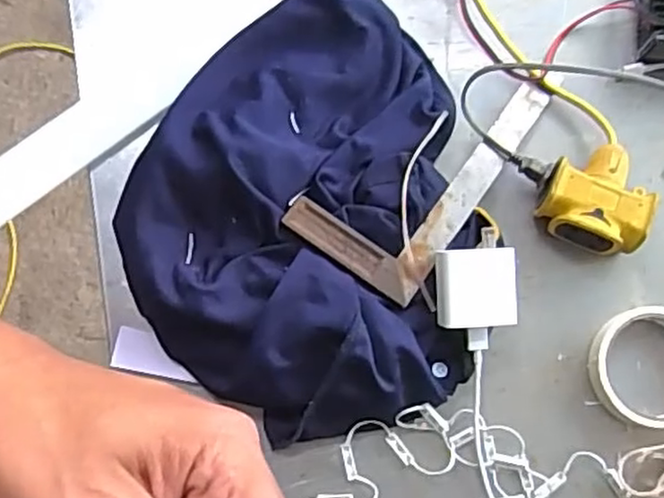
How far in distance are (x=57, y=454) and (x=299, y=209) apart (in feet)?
1.088

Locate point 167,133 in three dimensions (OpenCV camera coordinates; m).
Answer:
(-0.128, -0.091, 0.555)

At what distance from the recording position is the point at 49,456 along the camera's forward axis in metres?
0.218

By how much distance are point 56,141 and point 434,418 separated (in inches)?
15.06

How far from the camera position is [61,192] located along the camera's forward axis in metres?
1.417

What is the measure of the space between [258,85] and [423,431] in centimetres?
30.0

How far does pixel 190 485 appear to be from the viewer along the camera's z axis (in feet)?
0.743

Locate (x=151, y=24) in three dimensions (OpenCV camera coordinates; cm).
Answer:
(-15.9, -19.9, 63.2)

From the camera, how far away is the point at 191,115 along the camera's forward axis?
560 mm

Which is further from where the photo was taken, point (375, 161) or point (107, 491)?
point (375, 161)

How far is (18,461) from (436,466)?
0.367 m

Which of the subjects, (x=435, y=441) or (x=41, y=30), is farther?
(x=41, y=30)

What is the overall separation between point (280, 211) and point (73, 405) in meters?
0.313

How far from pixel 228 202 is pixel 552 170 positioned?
0.829ft

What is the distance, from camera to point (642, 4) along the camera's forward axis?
589 mm

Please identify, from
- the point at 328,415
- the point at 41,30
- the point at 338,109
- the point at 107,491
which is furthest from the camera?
the point at 41,30

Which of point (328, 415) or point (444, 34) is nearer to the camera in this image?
point (328, 415)

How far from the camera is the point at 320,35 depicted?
1.881 feet

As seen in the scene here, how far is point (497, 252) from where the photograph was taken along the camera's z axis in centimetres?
50.3

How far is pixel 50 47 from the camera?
1.472 metres

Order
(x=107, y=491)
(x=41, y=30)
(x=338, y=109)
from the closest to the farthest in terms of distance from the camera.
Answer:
(x=107, y=491), (x=338, y=109), (x=41, y=30)

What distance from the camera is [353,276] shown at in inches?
20.37

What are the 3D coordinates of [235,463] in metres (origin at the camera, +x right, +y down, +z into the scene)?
(-0.031, 0.069, 0.227)
